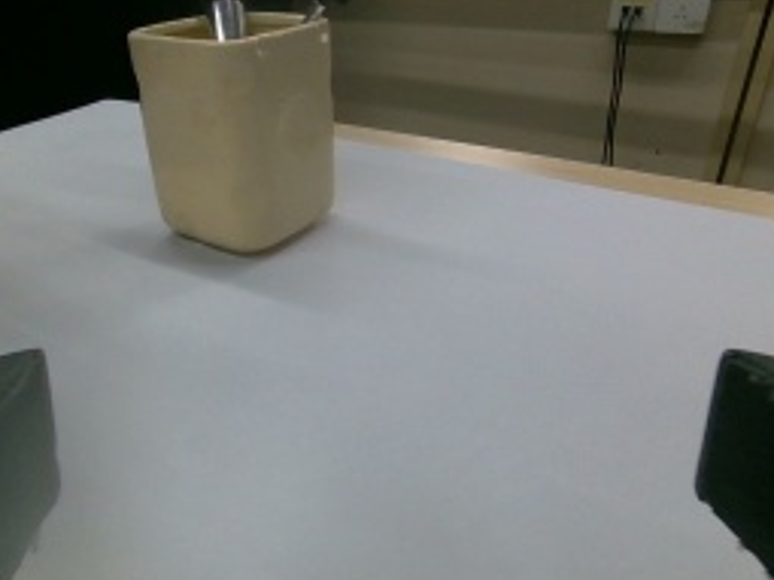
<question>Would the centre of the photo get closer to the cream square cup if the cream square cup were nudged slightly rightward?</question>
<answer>yes</answer>
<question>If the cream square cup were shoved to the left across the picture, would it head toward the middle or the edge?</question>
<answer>the edge</answer>
